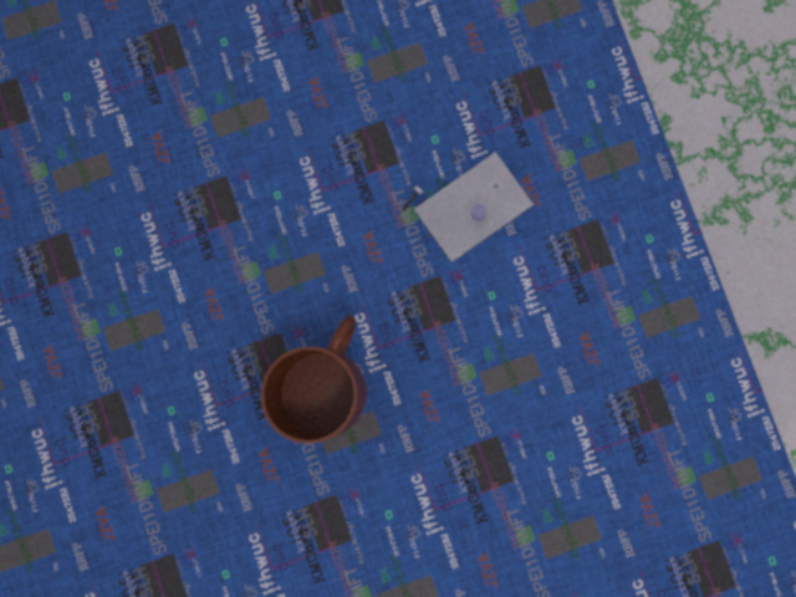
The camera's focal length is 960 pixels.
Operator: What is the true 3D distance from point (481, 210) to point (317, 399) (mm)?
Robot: 237 mm
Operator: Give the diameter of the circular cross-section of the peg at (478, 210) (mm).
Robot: 13 mm
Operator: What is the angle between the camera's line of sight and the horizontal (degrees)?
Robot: 84 degrees
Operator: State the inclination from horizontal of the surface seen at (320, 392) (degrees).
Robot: 0 degrees
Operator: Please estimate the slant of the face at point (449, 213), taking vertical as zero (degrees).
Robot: 90 degrees
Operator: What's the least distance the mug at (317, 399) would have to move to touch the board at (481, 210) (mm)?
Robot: 108 mm
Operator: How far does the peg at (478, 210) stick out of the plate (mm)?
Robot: 17 mm
